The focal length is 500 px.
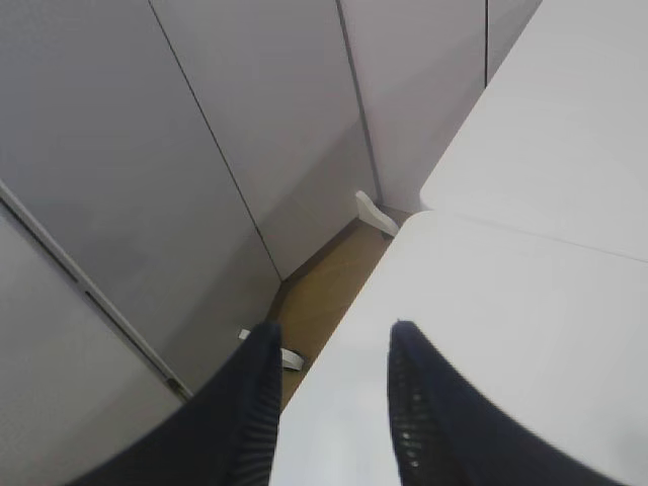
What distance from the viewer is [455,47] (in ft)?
3.398

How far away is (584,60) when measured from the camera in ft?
2.143

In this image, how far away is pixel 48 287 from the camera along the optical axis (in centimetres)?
71.9

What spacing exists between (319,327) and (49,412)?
0.646m

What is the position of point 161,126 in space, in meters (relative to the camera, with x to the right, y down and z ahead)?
(-0.284, -0.173, 0.866)

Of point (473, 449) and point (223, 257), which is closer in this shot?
point (473, 449)

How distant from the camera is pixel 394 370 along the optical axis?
108 millimetres

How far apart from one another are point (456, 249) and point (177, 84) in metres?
0.619

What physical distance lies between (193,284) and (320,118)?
48.4 centimetres

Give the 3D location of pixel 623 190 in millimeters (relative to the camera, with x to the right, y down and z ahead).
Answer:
(286, -34, 484)

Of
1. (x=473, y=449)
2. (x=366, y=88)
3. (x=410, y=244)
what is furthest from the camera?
(x=366, y=88)

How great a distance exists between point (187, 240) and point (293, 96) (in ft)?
1.278

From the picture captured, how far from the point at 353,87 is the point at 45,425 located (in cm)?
93.2

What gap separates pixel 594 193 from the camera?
1.602 feet

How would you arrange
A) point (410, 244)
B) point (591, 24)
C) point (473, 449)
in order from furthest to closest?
1. point (591, 24)
2. point (410, 244)
3. point (473, 449)

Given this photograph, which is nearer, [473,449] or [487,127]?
[473,449]

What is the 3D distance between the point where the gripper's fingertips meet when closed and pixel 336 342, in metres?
0.319

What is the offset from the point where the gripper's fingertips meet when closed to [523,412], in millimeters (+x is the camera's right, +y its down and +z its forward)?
(140, 102, 239)

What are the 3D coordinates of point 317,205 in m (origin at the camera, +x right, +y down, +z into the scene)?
(-0.021, -0.055, 1.303)

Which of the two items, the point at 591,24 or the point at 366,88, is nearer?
the point at 591,24

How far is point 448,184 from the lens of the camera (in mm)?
543

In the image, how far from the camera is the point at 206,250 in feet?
3.350

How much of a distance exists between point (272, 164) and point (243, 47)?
0.890ft

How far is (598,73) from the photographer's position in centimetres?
62.5

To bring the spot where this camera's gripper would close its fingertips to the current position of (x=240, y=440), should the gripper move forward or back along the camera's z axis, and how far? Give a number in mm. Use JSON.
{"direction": "back", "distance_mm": 47}

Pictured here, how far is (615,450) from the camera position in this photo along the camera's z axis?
330 mm

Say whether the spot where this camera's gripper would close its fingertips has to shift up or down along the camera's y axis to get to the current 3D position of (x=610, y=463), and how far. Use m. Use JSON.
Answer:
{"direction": "down", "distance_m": 0.122}
